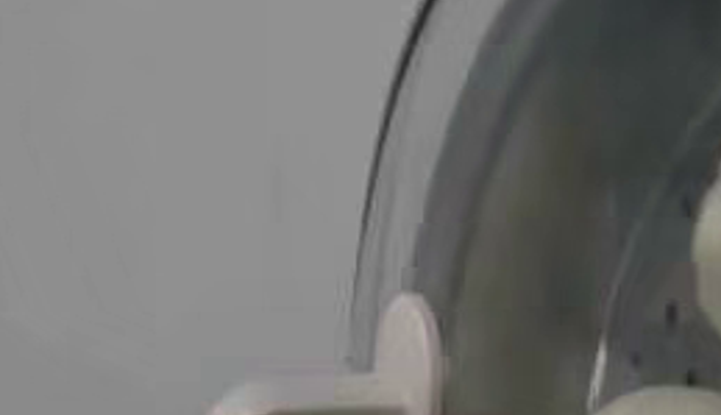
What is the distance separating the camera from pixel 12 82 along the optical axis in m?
0.500

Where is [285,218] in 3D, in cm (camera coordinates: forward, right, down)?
(53.8, -4.5, 0.7)

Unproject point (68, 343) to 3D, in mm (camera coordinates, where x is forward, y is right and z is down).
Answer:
(504, -168, 78)

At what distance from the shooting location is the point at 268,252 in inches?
21.05

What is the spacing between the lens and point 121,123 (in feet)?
1.689

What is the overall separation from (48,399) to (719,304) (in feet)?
1.278

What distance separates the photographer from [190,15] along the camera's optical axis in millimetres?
526

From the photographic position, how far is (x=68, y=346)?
50.4 cm

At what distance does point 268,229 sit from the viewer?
0.535 metres

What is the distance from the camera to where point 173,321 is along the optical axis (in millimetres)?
520

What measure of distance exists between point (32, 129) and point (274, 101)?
140 millimetres

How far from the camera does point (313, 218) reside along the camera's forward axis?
0.542 meters

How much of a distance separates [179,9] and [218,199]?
0.360 ft

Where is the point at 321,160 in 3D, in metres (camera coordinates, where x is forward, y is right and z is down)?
(0.544, -0.025, -0.027)

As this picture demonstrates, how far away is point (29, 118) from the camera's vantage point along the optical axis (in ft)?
1.647
